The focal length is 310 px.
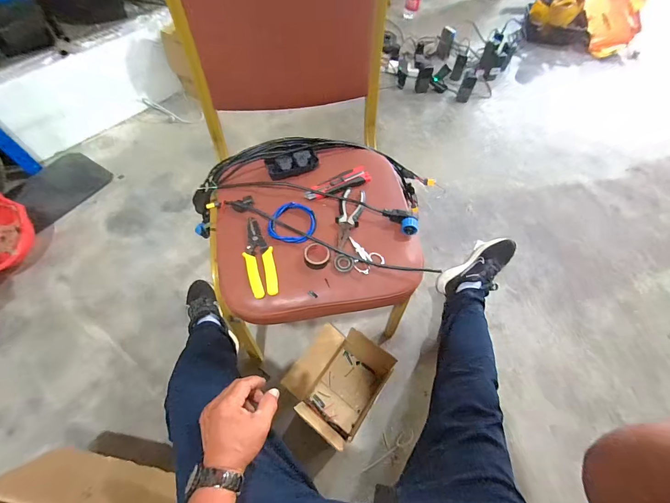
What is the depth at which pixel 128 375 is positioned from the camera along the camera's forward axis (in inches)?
34.18

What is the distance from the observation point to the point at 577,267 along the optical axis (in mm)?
1075

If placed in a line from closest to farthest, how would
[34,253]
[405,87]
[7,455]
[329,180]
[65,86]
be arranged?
[329,180] < [7,455] < [34,253] < [65,86] < [405,87]

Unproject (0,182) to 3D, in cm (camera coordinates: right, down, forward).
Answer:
(-116.8, -24.1, 108.9)

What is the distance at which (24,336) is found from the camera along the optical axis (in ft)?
2.904

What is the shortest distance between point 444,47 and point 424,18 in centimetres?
34.0

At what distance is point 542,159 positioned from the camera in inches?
54.01

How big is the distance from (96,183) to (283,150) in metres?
0.920

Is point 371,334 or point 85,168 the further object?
point 85,168

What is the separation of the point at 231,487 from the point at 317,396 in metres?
0.484

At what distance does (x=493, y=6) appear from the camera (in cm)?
184.6

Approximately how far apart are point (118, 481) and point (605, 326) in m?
1.324

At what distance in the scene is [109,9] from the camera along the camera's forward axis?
115.4 centimetres

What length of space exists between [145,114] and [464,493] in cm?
161.5

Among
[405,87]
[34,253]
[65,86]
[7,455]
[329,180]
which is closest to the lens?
[329,180]

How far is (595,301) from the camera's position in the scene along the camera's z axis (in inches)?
39.81

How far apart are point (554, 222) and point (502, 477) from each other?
3.163 ft

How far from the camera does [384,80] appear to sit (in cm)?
154.5

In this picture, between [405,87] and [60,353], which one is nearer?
[60,353]

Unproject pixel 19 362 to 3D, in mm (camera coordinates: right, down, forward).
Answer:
(-868, 306, 859)

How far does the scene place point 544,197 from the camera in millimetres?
1195

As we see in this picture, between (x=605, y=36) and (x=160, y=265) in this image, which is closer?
(x=160, y=265)

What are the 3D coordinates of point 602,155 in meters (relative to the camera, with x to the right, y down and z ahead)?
(1.126, -0.402, 1.313)
